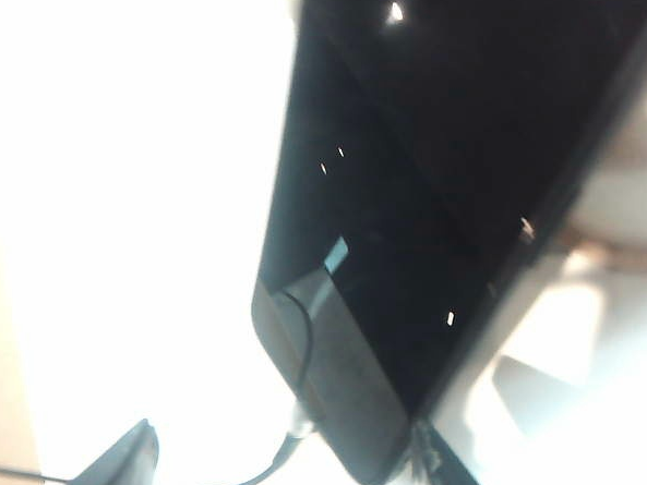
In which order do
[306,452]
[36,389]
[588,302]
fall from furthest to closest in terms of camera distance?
[36,389] → [306,452] → [588,302]

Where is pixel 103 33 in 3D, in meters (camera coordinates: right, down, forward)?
(-0.136, -0.130, 0.311)

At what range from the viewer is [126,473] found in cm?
9.3

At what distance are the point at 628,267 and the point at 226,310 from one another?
165 millimetres

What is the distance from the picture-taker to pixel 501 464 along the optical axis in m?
0.156

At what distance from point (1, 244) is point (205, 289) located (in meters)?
0.242

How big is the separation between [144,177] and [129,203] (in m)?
0.020

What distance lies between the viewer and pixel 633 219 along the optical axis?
0.135 meters

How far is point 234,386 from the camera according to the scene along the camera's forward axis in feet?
0.754

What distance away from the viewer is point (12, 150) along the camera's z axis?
392 millimetres

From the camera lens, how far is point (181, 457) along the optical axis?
0.250 metres

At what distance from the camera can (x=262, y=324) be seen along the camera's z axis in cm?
21.4

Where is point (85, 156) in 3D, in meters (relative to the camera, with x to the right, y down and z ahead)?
(-0.152, -0.055, 0.321)

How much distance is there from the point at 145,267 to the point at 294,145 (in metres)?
0.125

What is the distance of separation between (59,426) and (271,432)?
0.190 meters

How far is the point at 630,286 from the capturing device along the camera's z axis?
13.6 cm

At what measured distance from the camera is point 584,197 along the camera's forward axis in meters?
0.143

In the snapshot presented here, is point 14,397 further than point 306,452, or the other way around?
point 14,397

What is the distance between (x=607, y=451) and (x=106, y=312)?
265mm

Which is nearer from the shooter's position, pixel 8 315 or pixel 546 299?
pixel 546 299

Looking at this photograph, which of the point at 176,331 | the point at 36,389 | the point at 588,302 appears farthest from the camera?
the point at 36,389

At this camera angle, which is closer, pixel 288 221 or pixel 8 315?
pixel 288 221

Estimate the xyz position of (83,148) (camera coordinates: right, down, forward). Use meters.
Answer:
(-0.154, -0.060, 0.323)
